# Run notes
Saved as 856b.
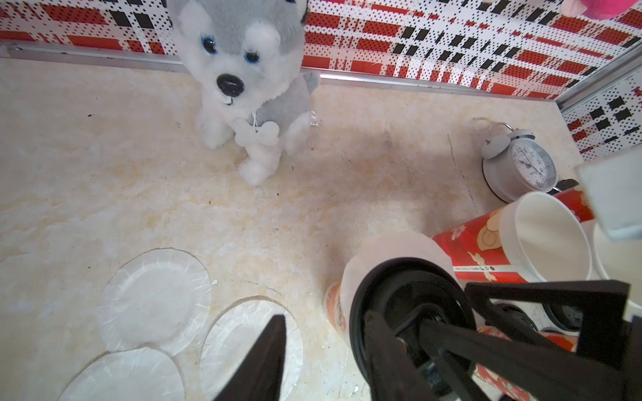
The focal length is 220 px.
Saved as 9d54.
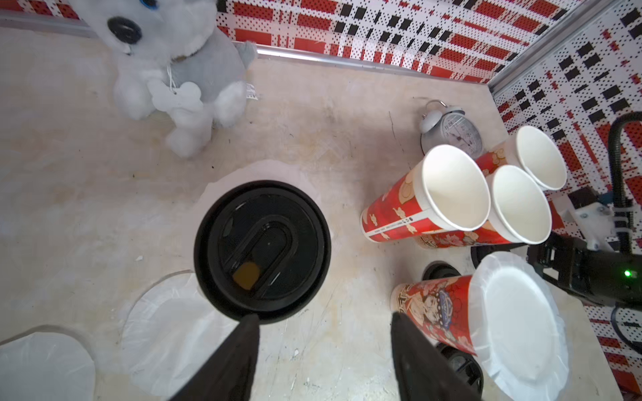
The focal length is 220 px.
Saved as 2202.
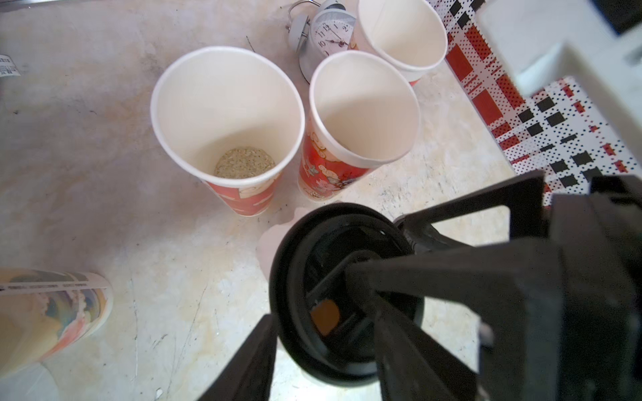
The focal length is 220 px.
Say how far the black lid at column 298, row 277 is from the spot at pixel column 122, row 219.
approx 0.261 m
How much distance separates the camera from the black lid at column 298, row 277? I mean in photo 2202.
It's about 0.105 m away.
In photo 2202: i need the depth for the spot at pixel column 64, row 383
Maybe 0.209 m.
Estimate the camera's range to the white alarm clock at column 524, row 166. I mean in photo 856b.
Estimated at 0.408 m.
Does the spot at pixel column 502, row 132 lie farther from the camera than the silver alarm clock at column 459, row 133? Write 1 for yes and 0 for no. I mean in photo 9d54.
1
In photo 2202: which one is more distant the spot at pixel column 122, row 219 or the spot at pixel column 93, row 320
I think the spot at pixel column 122, row 219.
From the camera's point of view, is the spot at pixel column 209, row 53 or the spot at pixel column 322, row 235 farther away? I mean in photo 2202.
The spot at pixel column 209, row 53 is more distant.
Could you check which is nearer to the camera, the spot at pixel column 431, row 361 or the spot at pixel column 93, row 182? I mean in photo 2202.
The spot at pixel column 431, row 361 is closer to the camera.
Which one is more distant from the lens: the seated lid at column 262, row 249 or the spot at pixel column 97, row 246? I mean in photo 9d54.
Probably the spot at pixel column 97, row 246.
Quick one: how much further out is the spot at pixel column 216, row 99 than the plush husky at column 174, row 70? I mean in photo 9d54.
Approximately 0.071 m.
